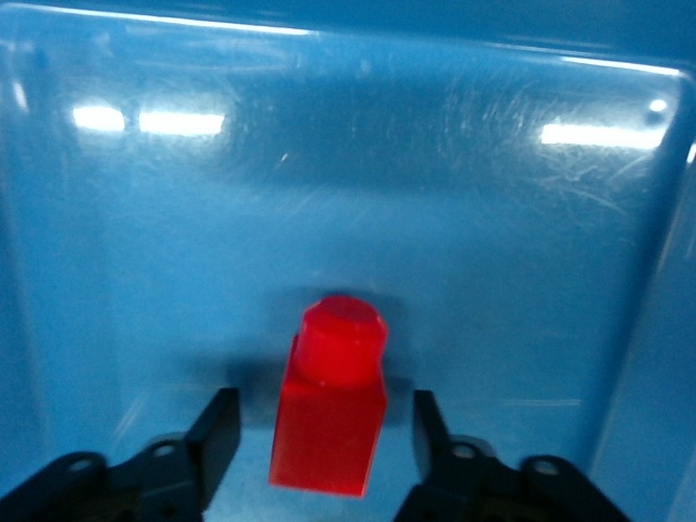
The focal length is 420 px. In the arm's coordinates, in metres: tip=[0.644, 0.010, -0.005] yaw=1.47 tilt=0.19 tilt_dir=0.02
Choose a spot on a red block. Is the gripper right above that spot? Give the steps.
Red block: at (332, 407)
Where the gripper would land: (324, 425)
Gap right in the image ≈ 0.005 m
Gap up in the image ≈ 0.034 m
Image right, in the arm's axes = (cos(yaw), sin(yaw)) = (cos(1.47), sin(1.47)) = (0.101, 0.995)
Image up, in the arm's axes = (-sin(yaw), cos(yaw)) = (-0.995, 0.101)
Move = gap right × image right + gap up × image up = 0.005 × (0.101, 0.995) + 0.034 × (-0.995, 0.101) = (-0.033, 0.008) m
Target = tip + move = (0.644, 0.010) + (-0.033, 0.008) = (0.611, 0.018) m
Distance to move = √((-0.033)² + 0.008²) = 0.034 m
Lined up (within 0.02 m)? 0.034 ≥ 0.02, so no
